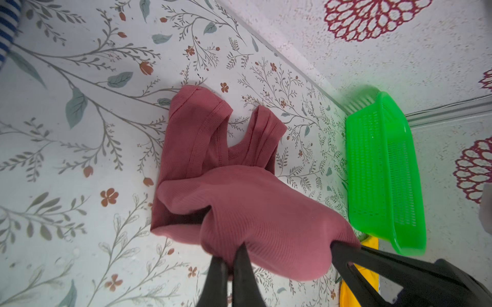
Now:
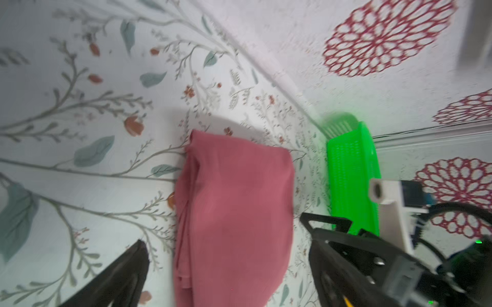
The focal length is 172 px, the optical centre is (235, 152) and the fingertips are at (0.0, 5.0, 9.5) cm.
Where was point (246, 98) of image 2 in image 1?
[244, 62]
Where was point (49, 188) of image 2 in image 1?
[93, 95]
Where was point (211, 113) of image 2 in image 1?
[209, 69]
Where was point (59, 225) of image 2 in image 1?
[98, 118]
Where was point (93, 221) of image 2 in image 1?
[117, 121]
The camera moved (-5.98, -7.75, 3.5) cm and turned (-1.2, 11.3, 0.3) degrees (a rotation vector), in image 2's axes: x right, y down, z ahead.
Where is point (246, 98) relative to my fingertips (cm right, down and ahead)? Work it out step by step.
In image 1: (244, 62)
Lens distortion: small, but non-square pixels can throw off triangulation
Depth: about 25.2 cm
Right of the camera: about 1.6 cm
Down from the camera: about -7.3 cm
From the fingertips = (right, down, depth) - fingertips = (1.6, -7.3, 25.2) - (0.0, 5.0, 9.5) = (1.6, -12.3, 15.7) cm
Would the fingertips close on that exact spot? no
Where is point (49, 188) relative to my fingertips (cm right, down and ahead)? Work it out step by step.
In image 1: (93, 95)
Lens distortion: small
Without the rotation = (93, 95) rotated by (1.2, -11.3, -0.3) degrees = (22, 79)
Parallax in y = 79 - 188 = -109 px
Pixels from centre = 79 - 152 = -73 px
Depth = (focal length * move down - pixels from centre * move ahead) / parallax = (172 * (-7.75) - (-73) * 3.5) / (-109) = (-1333 - (-255.5)) / (-109) = -1077.5 / (-109) = 9.9 cm
Right of the camera = (x - centre x) * depth / focal length = (49 - 235) * 9.9 / 172 = -10.7 cm
Down from the camera = (y - centre y) * depth / focal length = (188 - 152) * 9.9 / 172 = 2.1 cm
From the fingertips = (right, down, depth) - fingertips = (-10.7, 2.1, 9.9) - (0.0, 5.0, 9.5) = (-10.7, -2.9, 0.4) cm
Would the fingertips close on that exact spot? no
